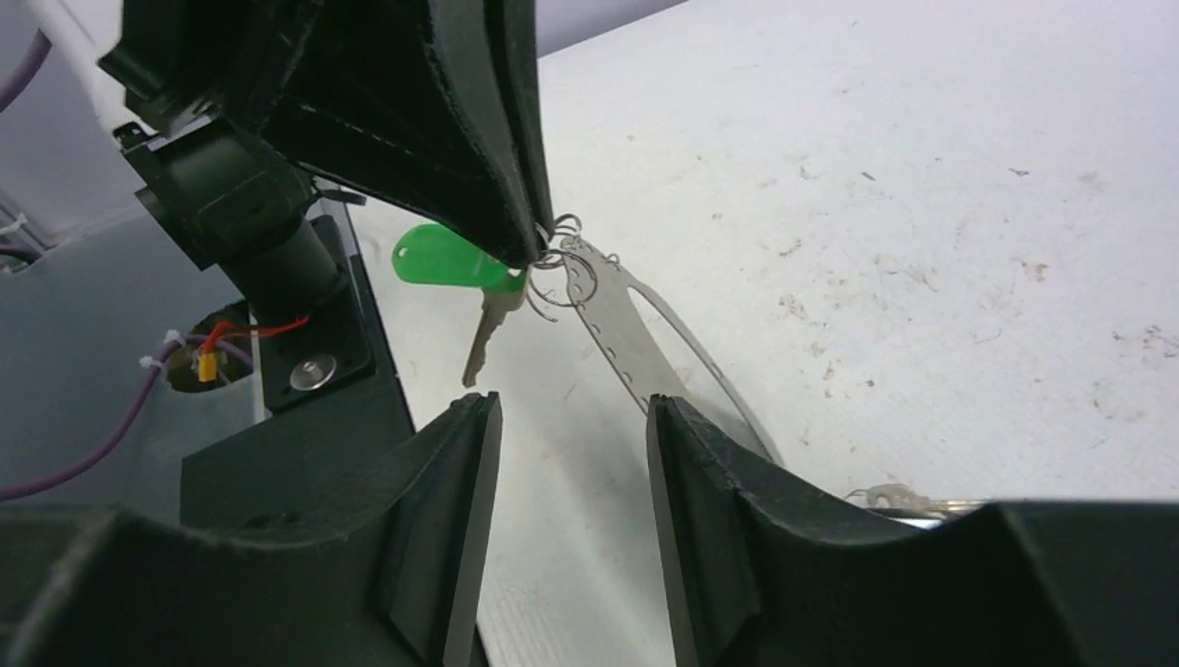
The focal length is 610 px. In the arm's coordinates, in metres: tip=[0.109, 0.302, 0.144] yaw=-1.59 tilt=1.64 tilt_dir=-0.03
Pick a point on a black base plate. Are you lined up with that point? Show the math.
Black base plate: pixel (299, 460)
Spot straight below the gripper: (645, 612)
Error right in the picture ≈ -0.189 m
Error up in the picture ≈ 0.093 m
Picture right, in the arm's axes = (cos(yaw), sin(yaw)) = (cos(-1.59), sin(-1.59)) = (-0.019, -1.000)
Picture up, in the arm's axes = (-sin(yaw), cos(yaw)) = (1.000, -0.019)
Move = error right × picture right + error up × picture up = -0.189 × (-0.019, -1.000) + 0.093 × (1.000, -0.019) = (0.097, 0.187) m
Goal = tip + move = (0.109, 0.302) + (0.097, 0.187) = (0.206, 0.489) m
Length of the move = √(0.097² + 0.187²) = 0.211 m
Lined up (within 0.02 m)? 0.211 ≥ 0.02, so no
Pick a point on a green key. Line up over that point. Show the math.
Green key: pixel (437, 259)
Spot straight below the gripper: (645, 612)
Error right in the picture ≈ -0.045 m
Error up in the picture ≈ 0.063 m
Picture right, in the arm's axes = (cos(yaw), sin(yaw)) = (cos(-1.59), sin(-1.59)) = (-0.019, -1.000)
Picture up, in the arm's axes = (-sin(yaw), cos(yaw)) = (1.000, -0.019)
Move = error right × picture right + error up × picture up = -0.045 × (-0.019, -1.000) + 0.063 × (1.000, -0.019) = (0.064, 0.044) m
Goal = tip + move = (0.109, 0.302) + (0.064, 0.044) = (0.173, 0.346) m
Length of the move = √(0.064² + 0.044²) = 0.078 m
Already lined up (within 0.02 m)? 0.078 ≥ 0.02, so no
